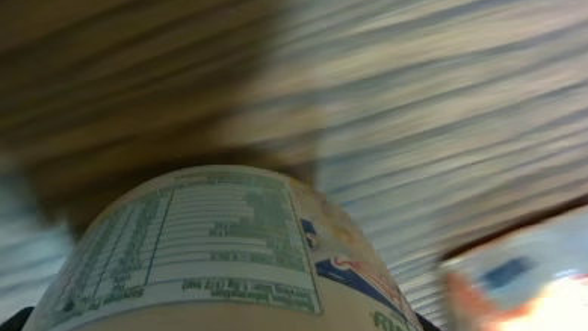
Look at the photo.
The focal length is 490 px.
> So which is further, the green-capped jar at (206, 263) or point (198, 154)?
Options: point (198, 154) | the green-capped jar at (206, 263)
point (198, 154)
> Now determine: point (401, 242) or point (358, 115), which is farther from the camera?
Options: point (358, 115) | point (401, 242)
point (401, 242)
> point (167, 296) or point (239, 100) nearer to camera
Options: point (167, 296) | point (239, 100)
point (167, 296)
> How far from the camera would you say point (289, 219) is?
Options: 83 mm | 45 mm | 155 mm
83 mm
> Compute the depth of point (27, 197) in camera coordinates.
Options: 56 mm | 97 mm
97 mm
